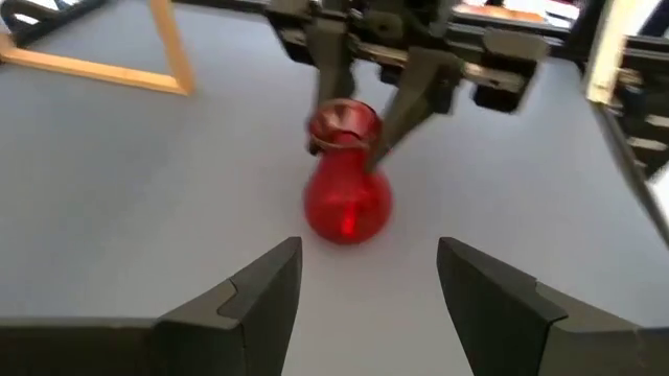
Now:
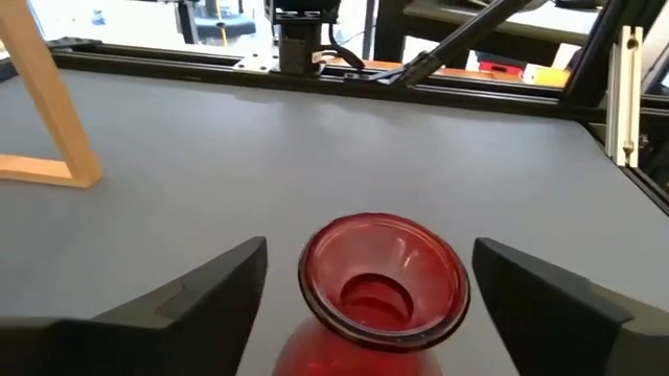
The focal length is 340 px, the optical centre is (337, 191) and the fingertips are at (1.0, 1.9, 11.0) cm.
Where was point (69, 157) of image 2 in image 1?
[178, 73]
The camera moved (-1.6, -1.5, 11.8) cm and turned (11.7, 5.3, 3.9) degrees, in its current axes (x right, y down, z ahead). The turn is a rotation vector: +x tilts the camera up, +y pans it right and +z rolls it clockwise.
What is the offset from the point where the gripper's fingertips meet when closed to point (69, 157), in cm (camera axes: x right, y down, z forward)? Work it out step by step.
In image 1: (178, 73)
Lens distortion: small
Without the rotation = (178, 73) rotated by (-11.7, -5.3, -3.9) degrees = (141, 155)
Disparity in x = 141 - 69 = 72 px
Pixels from centre = 141 - 337 = -196 px
Depth = (focal length · move right - pixels from centre · move ahead) / disparity = (340 · (-1.6) - (-196) · 11.8) / 72 = (-544 - (-2312.8)) / 72 = 1768.8 / 72 = 24.6 cm
Right of the camera ≈ -19.7 cm
Down from the camera ≈ -2.5 cm
From the fingertips = (right, down, depth) - fingertips = (-19.7, -2.5, 24.6) - (1.0, 1.9, 11.0) = (-20.7, -4.4, 13.6) cm
Between the fingers? no
